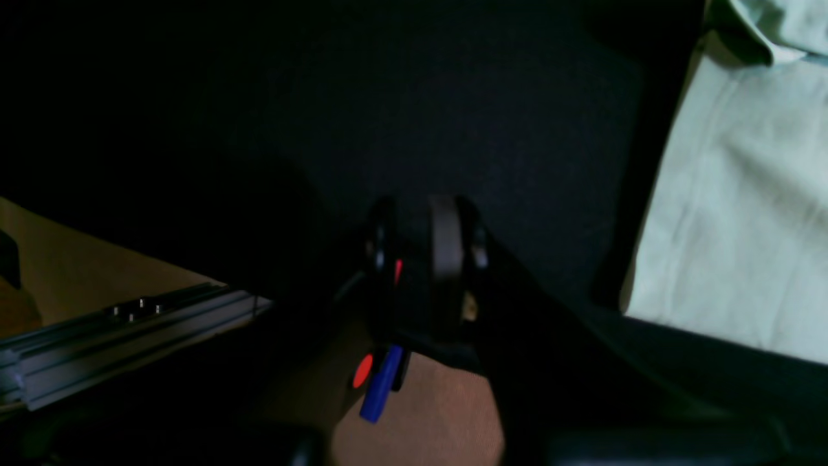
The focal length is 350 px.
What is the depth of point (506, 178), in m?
0.21
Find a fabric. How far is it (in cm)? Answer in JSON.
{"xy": [728, 276], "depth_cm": 16.7}
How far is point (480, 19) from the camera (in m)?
0.20
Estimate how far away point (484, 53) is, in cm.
20.2
